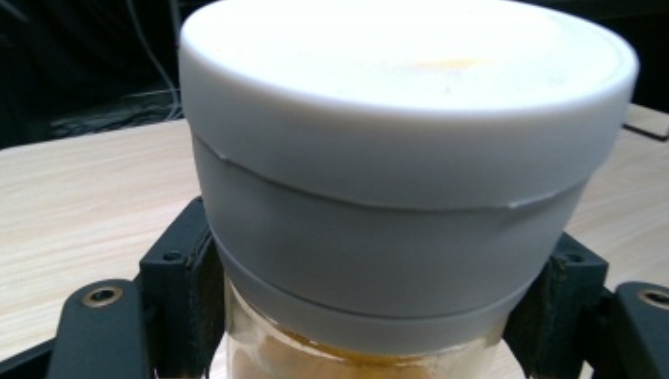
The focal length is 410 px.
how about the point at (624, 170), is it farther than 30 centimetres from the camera Yes
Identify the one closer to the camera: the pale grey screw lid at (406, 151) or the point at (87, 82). The pale grey screw lid at (406, 151), by the look of it.
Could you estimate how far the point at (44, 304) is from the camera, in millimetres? Somewhere near 262 millimetres.
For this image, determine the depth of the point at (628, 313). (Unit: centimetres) It's about 6.4 centimetres away.
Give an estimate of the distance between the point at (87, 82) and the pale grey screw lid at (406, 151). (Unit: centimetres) Roughly 205.7 centimetres.
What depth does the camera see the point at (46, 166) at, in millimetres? The camera is 420 millimetres from the point at (46, 166).
